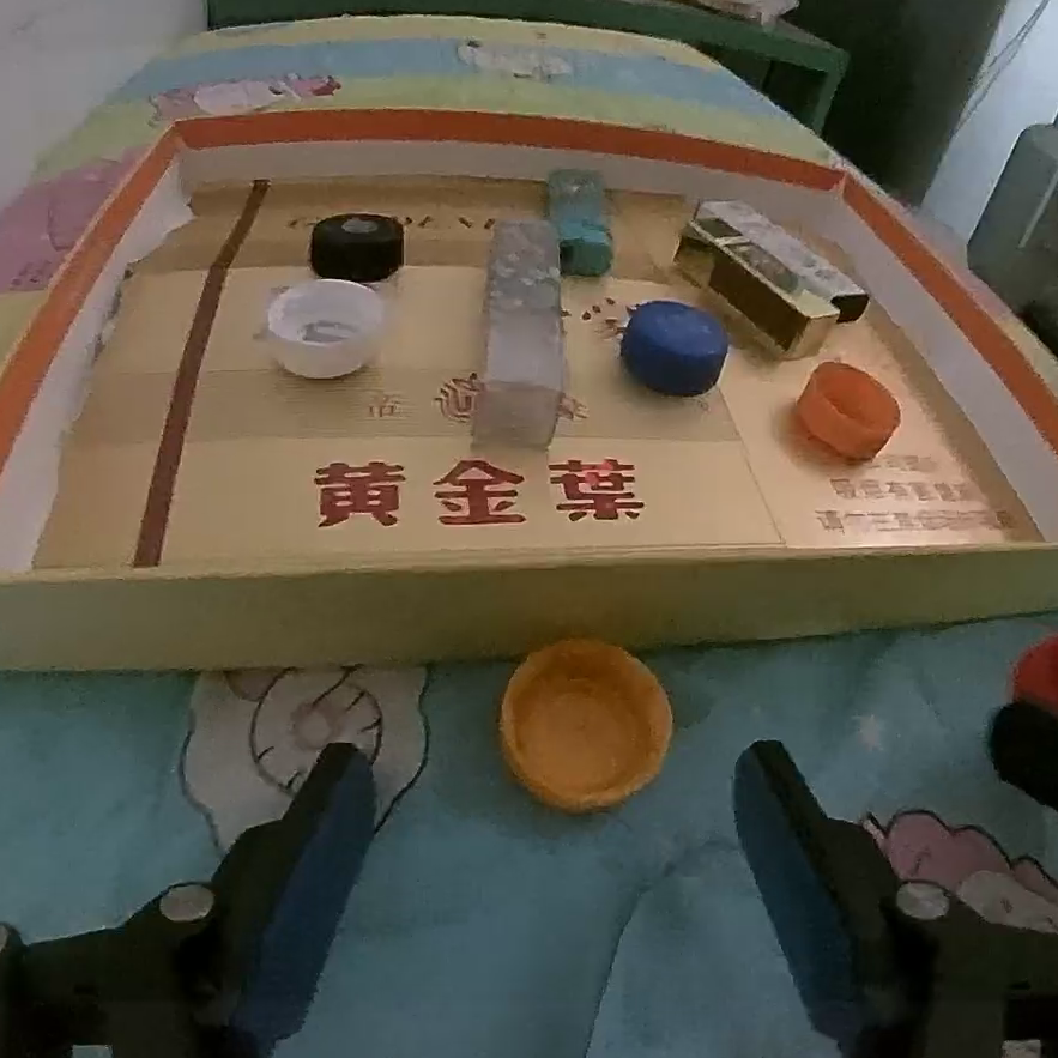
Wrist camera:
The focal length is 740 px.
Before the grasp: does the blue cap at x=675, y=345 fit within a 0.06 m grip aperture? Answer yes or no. Yes.
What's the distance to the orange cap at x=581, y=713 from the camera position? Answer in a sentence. The distance between the lens and the orange cap at x=581, y=713 is 13.4 cm.
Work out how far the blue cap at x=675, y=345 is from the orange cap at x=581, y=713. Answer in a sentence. In the real scene, the blue cap at x=675, y=345 and the orange cap at x=581, y=713 are separated by 11.0 cm, point to point.
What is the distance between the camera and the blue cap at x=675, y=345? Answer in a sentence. The z-distance from the camera to the blue cap at x=675, y=345 is 19.4 cm.
